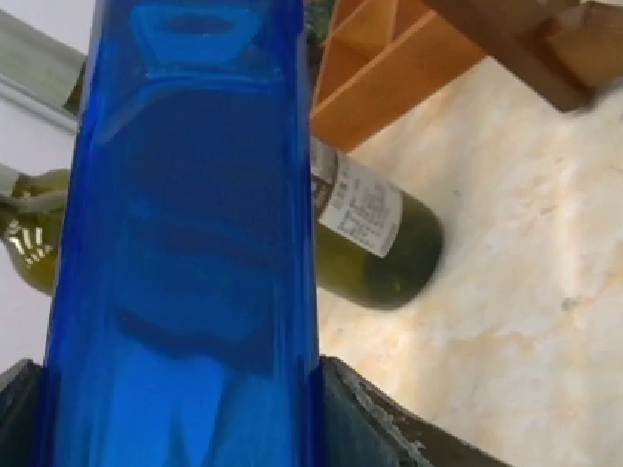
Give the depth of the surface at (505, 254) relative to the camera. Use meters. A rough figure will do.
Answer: Approximately 0.35 m.
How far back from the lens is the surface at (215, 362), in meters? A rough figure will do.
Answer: Approximately 0.13 m.
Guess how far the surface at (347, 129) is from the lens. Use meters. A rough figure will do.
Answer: Approximately 0.52 m.
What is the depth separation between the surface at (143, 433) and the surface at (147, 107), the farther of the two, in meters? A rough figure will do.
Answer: Approximately 0.04 m.
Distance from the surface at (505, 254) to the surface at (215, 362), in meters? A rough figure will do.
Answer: Approximately 0.25 m.
